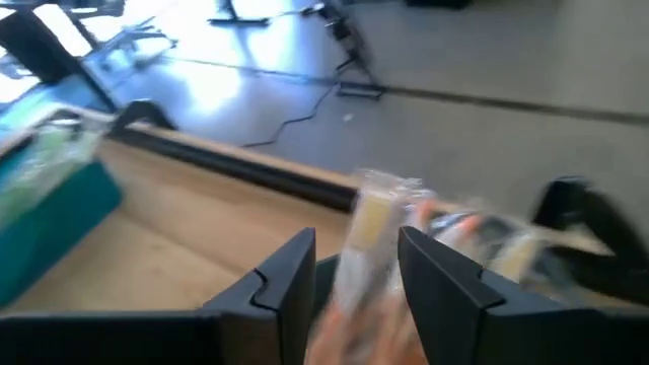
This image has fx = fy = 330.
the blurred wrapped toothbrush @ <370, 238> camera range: 0.20 meters.
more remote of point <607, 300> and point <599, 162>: Point <599, 162>.
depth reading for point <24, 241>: 0.33 meters.
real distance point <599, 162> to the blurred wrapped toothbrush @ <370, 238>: 1.57 meters.
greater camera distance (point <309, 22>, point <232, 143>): Point <309, 22>.
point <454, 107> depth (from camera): 1.72 meters.
